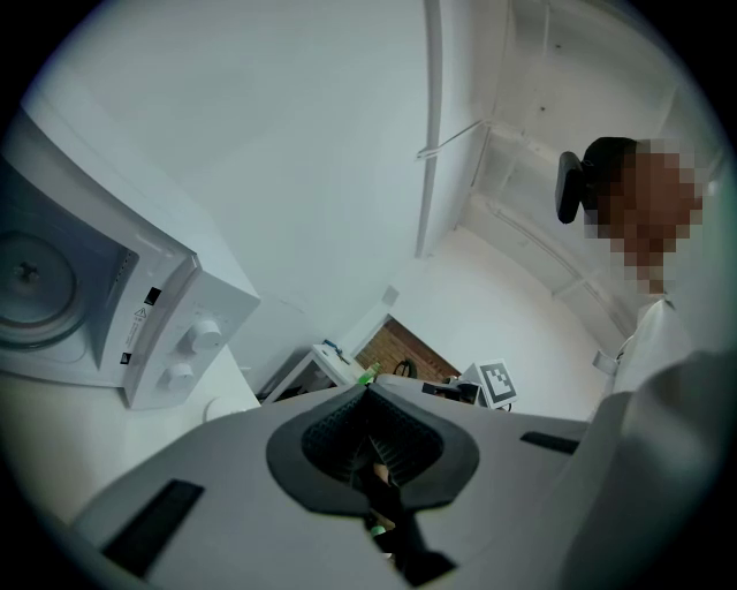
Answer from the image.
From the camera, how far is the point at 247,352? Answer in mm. ~826 millimeters
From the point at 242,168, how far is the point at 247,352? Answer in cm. ~85.8 centimeters
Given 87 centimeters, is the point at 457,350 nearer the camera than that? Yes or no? no
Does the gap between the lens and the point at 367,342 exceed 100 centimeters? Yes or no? yes
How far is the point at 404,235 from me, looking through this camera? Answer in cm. ~142.3 centimeters
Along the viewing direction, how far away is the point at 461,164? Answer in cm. ~117.8 centimeters
